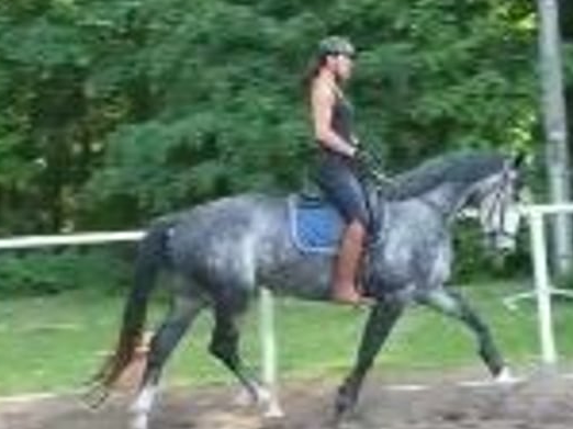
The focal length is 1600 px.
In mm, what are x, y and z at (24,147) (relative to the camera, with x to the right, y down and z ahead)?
(-3237, -827, 19834)

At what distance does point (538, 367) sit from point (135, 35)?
947 cm

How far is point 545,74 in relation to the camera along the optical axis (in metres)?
14.4

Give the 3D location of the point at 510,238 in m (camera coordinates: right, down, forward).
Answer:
(1.27, 0.14, 9.02)

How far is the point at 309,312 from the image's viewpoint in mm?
13715

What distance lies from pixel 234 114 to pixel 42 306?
2792 millimetres

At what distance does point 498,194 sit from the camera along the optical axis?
8.92 meters

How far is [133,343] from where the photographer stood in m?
8.49

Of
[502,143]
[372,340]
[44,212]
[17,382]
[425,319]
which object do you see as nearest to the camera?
[372,340]

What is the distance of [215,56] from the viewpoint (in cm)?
1686

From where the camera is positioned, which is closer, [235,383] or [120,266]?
[235,383]

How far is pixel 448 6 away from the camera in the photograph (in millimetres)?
17015

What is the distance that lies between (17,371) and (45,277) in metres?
5.95

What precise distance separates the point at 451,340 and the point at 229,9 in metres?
6.58

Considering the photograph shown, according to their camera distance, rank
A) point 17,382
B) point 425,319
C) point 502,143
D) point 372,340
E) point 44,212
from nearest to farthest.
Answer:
1. point 372,340
2. point 17,382
3. point 425,319
4. point 502,143
5. point 44,212

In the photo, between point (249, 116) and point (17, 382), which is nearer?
point (17, 382)

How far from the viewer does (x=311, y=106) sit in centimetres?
844

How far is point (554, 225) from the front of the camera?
14.2 metres

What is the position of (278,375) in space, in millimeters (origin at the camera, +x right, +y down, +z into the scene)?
(-51, 1000, 9889)

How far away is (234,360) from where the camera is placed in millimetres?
8685

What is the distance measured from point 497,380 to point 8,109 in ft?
37.6

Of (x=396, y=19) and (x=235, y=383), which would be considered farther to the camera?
(x=396, y=19)

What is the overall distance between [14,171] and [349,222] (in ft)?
38.0
